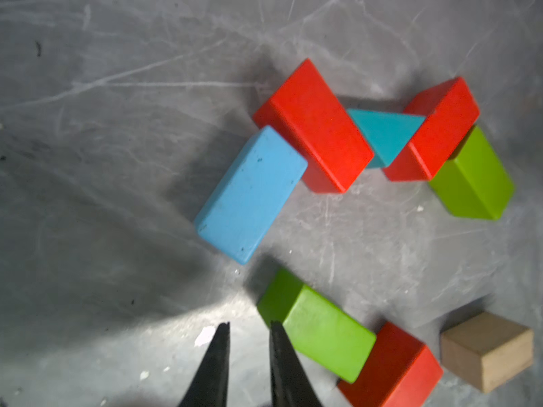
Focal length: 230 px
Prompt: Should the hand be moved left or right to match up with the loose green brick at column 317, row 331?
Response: right

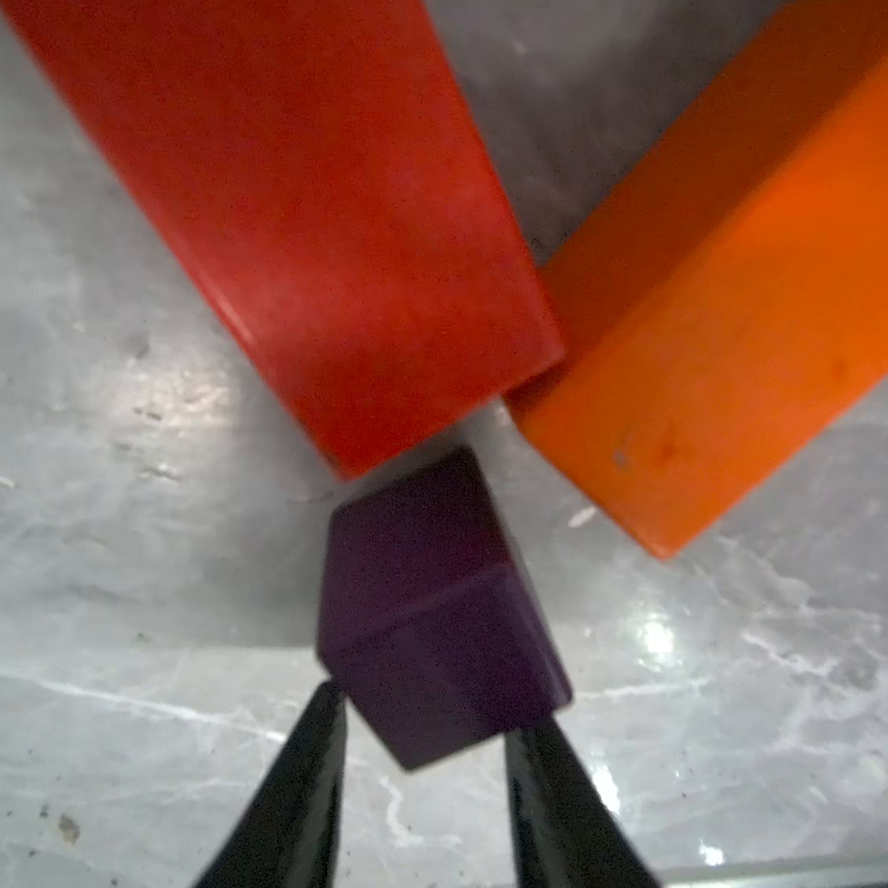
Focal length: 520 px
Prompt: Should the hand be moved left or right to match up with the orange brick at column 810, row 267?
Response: right

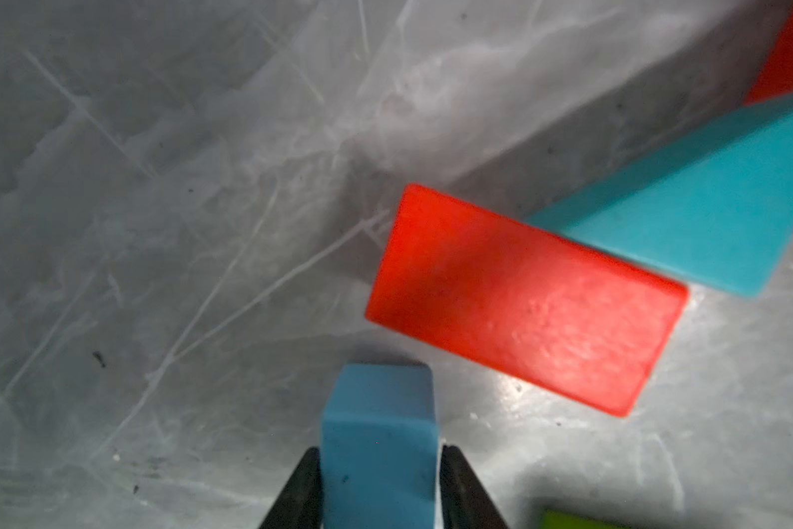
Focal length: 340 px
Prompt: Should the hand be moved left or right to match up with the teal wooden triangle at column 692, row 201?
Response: right

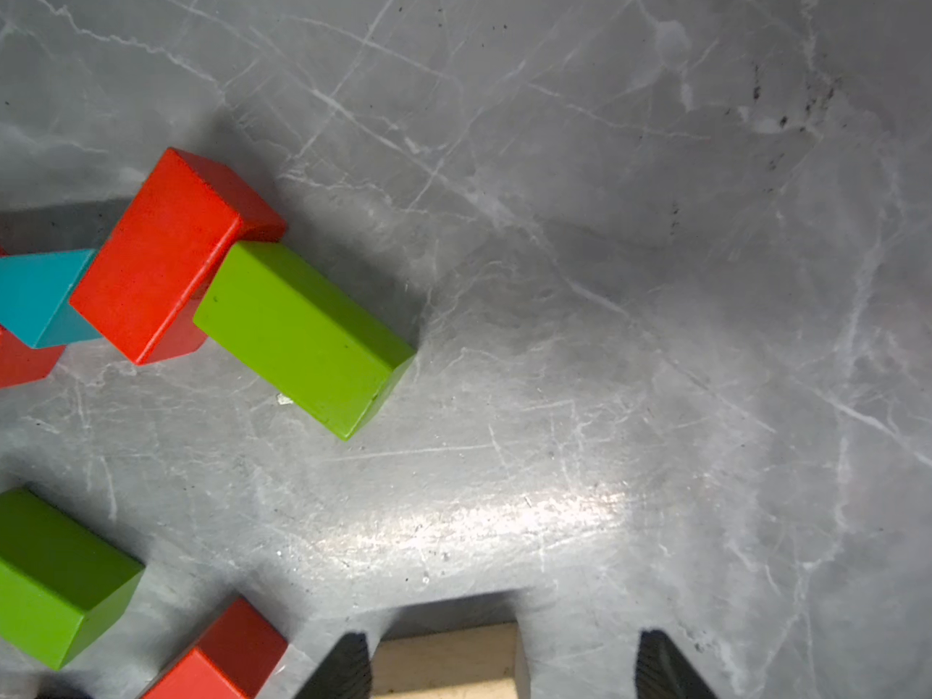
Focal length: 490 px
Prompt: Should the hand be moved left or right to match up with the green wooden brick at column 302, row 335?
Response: left

